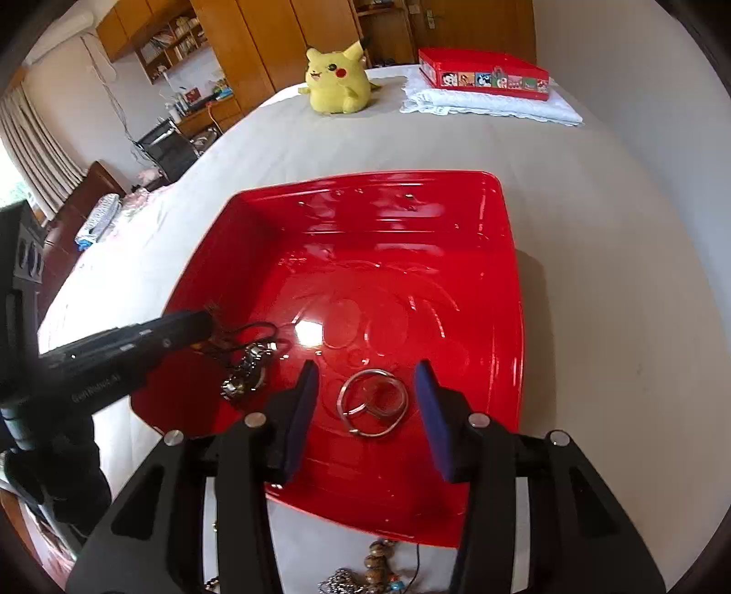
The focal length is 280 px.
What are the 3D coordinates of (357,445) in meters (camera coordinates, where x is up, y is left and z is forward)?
(-0.097, 0.007, 0.168)

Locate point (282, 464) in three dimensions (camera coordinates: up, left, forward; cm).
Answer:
(-4.4, 2.3, 6.3)

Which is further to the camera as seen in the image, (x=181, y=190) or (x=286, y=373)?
(x=181, y=190)

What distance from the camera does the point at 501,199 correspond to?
0.162m

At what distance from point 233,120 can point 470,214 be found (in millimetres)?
2474

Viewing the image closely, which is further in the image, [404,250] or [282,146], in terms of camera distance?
[282,146]

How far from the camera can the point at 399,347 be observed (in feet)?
0.651

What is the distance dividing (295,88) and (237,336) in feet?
3.121

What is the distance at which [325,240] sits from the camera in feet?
0.897

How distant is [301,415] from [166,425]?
0.164m

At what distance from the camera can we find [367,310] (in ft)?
0.723

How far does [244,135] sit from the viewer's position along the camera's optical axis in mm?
552

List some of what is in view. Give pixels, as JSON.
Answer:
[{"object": "silver bangle", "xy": [373, 402]}]

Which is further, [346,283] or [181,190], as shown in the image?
[181,190]

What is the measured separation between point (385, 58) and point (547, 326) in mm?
2188

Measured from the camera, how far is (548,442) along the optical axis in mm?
63

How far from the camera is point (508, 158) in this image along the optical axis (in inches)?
11.62

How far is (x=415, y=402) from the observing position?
17.4 cm
